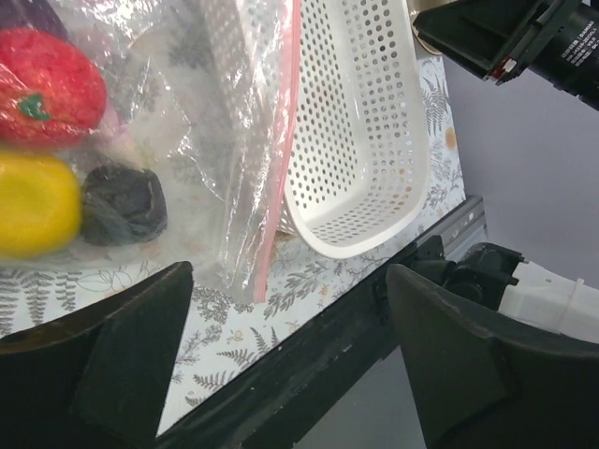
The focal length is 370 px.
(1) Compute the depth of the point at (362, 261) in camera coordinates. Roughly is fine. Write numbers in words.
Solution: fifty centimetres
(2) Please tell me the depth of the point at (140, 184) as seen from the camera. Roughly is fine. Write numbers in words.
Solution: twenty-five centimetres
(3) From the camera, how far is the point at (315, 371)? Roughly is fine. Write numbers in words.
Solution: forty-four centimetres
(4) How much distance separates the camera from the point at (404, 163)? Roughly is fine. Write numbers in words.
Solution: forty-six centimetres
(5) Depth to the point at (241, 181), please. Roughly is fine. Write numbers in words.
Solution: twenty-seven centimetres
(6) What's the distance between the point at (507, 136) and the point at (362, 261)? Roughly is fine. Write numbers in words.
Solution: forty-one centimetres
